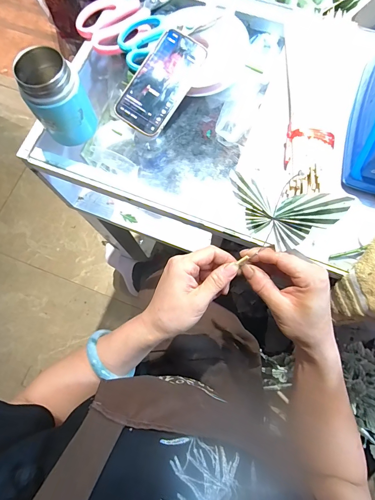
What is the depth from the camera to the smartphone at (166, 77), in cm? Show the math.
Edges: (191, 37), (131, 127)
Real size across the view ≈ 15.3 cm
Apparent size = sqrt((191 - 131)^2 + (127 - 37)^2) = 108 px
Focal length ≈ 290 px
Depth = focal length * real size / apparent size = 290 * 15.3 / 108 = 41.1 cm
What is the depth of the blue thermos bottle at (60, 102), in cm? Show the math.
Edges: (25, 49), (86, 141)
Real size across the view ≈ 14.4 cm
Apparent size = sqrt((86 - 25)^2 + (141 - 49)^2) = 110 px
Depth = focal length * real size / apparent size = 290 * 14.4 / 110 = 38.0 cm
